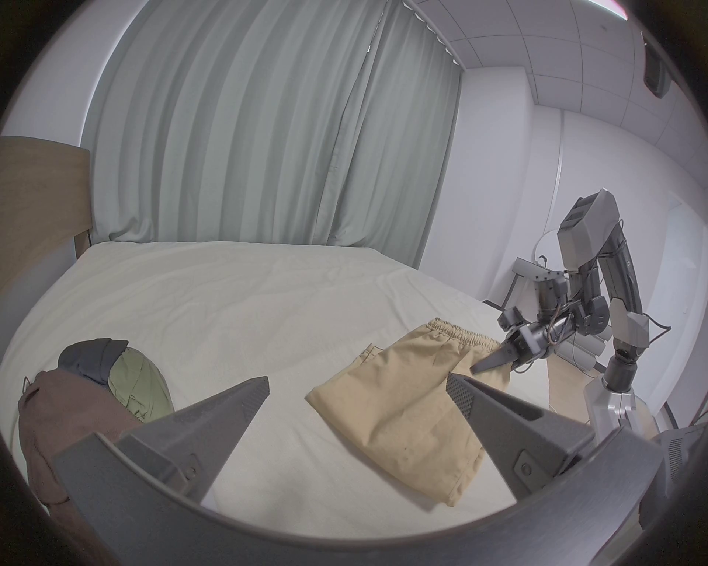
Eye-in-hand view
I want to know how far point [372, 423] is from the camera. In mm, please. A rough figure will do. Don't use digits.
two hundred thirty-seven millimetres

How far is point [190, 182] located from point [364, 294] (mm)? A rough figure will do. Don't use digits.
one thousand fifty-three millimetres

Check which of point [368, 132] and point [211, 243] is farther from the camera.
point [368, 132]

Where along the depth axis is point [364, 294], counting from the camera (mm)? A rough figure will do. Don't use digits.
seven hundred nineteen millimetres

